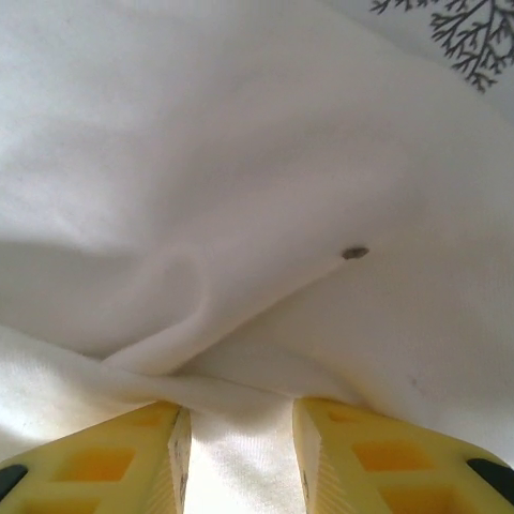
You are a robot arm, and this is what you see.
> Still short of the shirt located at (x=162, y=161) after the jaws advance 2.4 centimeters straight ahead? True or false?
False
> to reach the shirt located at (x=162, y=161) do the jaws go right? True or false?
False
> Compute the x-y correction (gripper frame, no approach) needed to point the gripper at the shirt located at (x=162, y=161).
1.6 centimeters left, 5.4 centimeters up
